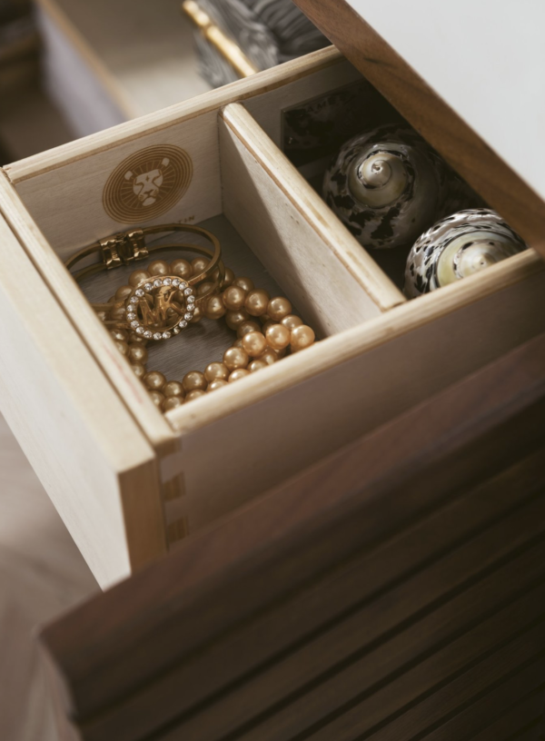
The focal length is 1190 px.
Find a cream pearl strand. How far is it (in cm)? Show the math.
Pixel: (235, 315)
Endpoints: (121, 351), (301, 319)
Apparent size = √((301 − 121)² + (351 − 319)²) = 183 px
True size ≈ 7.7 cm
Depth = focal length × true size / apparent size = 1190 × 7.7 / 183 = 50.1 cm
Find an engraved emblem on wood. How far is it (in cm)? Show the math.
Pixel: (147, 183)
Endpoints: (106, 212), (188, 154)
Apparent size = √((188 − 106)² + (212 − 154)²) = 100 px
True size ≈ 4.2 cm
Depth = focal length × true size / apparent size = 1190 × 4.2 / 100 = 50.0 cm
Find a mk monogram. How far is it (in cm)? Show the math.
Pixel: (160, 307)
Endpoints: (128, 324), (193, 290)
Apparent size = √((193 − 128)² + (324 − 290)²) = 73 px
True size ≈ 3.1 cm
Depth = focal length × true size / apparent size = 1190 × 3.1 / 73 = 50.5 cm
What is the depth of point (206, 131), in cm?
49.9
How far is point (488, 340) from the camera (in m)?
0.454
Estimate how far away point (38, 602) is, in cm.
54.6
